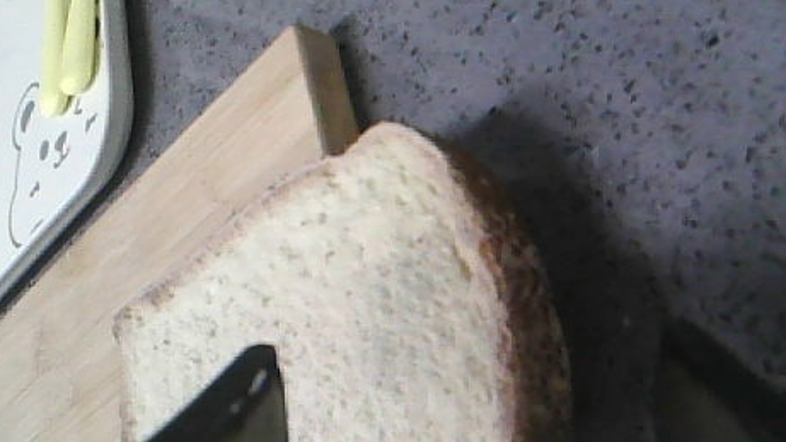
Prompt: Which direction, left or right, aligns the end effector with the white tray at pixel column 9, row 173?
Response: left

Prompt: How far in front of the end effector tip, along its axis, is the white tray at pixel column 9, row 173?
Response: about 301 millimetres

